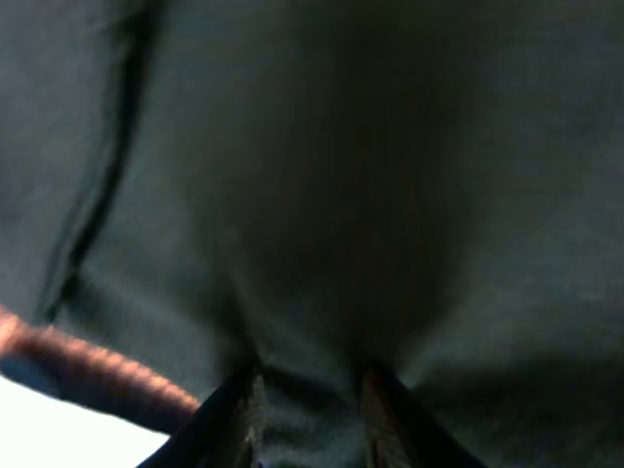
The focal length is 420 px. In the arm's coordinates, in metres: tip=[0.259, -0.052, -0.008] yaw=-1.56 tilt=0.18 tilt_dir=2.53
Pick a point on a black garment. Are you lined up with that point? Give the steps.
Black garment: at (320, 187)
Where the gripper would land: (314, 364)
Offset right in the picture ~ 0.000 m
Offset up in the picture ~ 0.044 m
Picture right, in the arm's axes = (cos(yaw), sin(yaw)) = (cos(-1.56), sin(-1.56)) = (0.011, -1.000)
Picture up, in the arm's axes = (-sin(yaw), cos(yaw)) = (1.000, 0.011)
Move = offset right * picture right + offset up * picture up = 0.000 * (0.011, -1.000) + 0.044 * (1.000, 0.011) = (0.044, 0.000) m
Goal = tip + move = (0.259, -0.052) + (0.044, 0.000) = (0.303, -0.052) m
Distance to move = sqrt(0.044**2 + 0.000**2) = 0.044 m
Lined up (within 0.02 m)? 0.044 >= 0.02, so no
